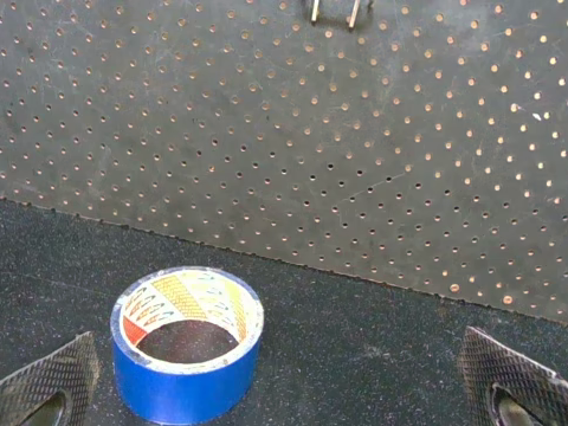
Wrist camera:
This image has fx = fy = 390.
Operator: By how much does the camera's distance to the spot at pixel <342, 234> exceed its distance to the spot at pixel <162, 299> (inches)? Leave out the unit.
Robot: 3.8
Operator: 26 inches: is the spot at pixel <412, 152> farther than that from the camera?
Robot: no
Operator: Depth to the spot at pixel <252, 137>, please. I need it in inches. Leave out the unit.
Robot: 13.1
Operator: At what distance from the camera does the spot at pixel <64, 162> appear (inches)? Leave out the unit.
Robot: 14.4
